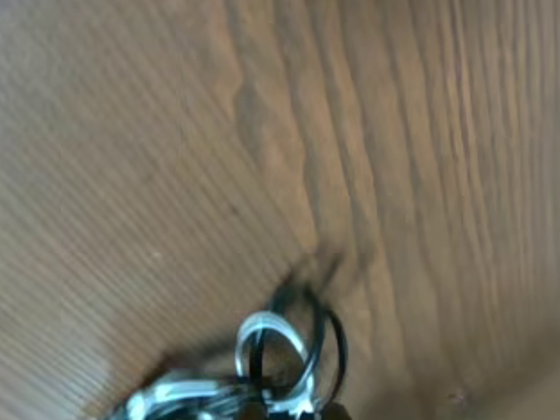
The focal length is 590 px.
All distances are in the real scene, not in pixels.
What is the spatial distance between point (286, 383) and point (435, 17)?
0.214 metres

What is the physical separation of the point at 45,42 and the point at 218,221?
0.095 meters

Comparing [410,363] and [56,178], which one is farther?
[410,363]

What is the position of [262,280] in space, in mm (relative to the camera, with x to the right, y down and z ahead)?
(-8, 33, 271)

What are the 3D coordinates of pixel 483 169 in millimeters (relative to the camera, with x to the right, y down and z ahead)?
(96, -19, 273)

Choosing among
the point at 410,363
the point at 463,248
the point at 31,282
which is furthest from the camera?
the point at 410,363

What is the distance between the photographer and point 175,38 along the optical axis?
0.186 meters

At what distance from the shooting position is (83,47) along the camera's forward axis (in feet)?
0.584

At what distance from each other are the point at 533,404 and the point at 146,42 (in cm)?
45.8

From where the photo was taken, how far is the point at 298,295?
287 millimetres

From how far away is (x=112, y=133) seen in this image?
0.199m

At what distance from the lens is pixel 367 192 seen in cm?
25.8

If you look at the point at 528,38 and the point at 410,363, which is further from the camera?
the point at 410,363

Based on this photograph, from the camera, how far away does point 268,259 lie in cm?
26.3

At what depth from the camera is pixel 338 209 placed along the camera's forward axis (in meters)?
0.257

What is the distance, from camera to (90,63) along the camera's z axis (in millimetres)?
182

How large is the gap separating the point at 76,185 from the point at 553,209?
245 millimetres

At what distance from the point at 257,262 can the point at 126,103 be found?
0.325ft

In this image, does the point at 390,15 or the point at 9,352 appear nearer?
the point at 390,15

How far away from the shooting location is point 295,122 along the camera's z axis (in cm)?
22.1

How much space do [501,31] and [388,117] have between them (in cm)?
5.4

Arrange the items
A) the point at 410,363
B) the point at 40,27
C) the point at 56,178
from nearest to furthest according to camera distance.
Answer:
the point at 40,27
the point at 56,178
the point at 410,363

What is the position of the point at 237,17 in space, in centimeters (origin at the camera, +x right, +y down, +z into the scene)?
(-1.3, -6.1, 18.8)
